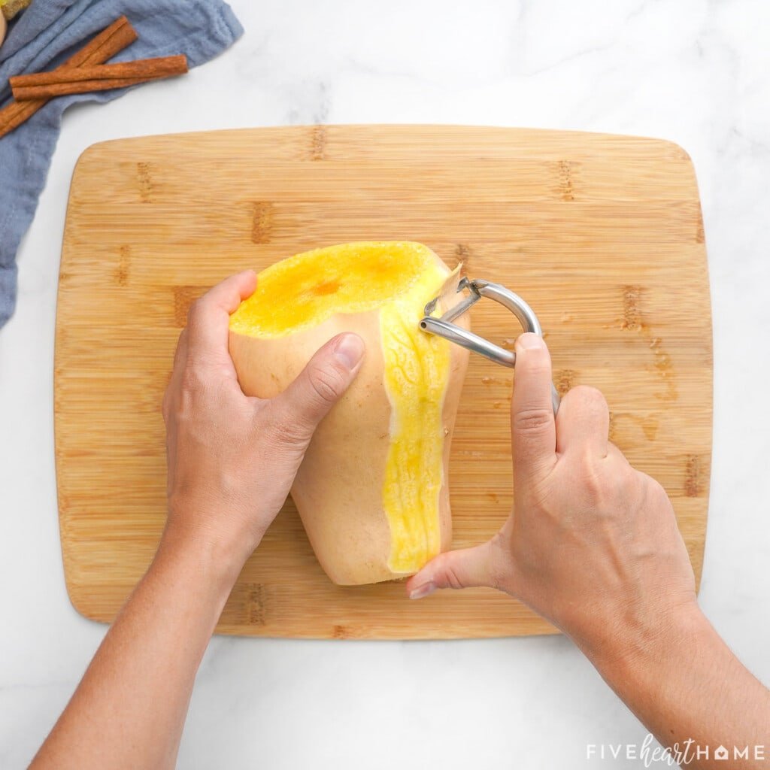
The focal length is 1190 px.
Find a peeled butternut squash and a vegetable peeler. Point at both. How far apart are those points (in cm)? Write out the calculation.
Peeled butternut squash: pixel (382, 407), depth ~ 59.3 cm
Vegetable peeler: pixel (475, 339), depth ~ 57.0 cm
Gap across the image ~ 5.6 cm
Depth gap = 59.3 - 57.0 = 2.3 cm
Straight-line distance = sqrt(gap across the image**2 + depth gap**2) = sqrt(5.6**2 + 2.3**2) = 6.1 cm
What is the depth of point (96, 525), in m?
0.683
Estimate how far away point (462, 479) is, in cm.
67.4
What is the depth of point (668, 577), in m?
0.586
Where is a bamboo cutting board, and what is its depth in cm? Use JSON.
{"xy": [378, 190], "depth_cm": 67.5}
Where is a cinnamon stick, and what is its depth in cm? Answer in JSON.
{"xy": [95, 77], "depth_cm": 69.6}
